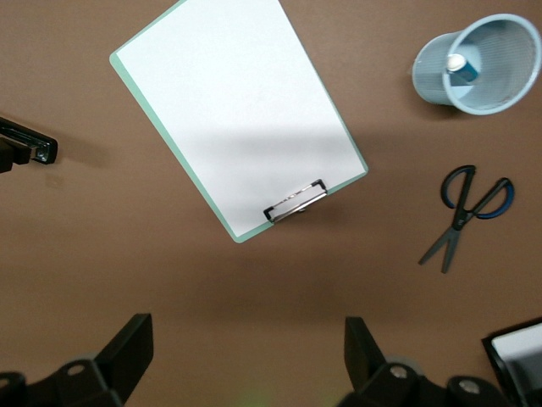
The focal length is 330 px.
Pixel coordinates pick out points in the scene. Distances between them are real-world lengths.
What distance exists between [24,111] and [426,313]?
66.8 cm

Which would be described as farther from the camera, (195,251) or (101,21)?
(195,251)

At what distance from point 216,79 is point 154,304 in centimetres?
37.3

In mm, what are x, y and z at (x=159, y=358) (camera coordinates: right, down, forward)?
(-203, 274, 583)

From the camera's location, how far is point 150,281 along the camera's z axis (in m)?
0.532

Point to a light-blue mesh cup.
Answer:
(432,80)

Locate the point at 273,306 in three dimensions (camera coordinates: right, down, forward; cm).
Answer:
(0.1, 16.4, 53.1)

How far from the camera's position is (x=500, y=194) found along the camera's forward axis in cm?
44.6

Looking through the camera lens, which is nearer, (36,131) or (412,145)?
(412,145)

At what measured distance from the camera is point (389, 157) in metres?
0.442

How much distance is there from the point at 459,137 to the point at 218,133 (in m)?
0.321

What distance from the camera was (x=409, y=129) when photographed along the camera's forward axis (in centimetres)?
42.9

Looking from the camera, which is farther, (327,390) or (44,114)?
(327,390)

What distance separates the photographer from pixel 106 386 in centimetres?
10.7

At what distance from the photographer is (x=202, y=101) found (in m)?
0.434

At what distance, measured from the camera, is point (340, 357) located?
554 mm

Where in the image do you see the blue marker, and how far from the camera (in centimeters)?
[458, 66], 29.8 centimeters

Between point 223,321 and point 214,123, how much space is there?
32.3 centimetres

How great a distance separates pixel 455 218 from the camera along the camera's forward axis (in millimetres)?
459
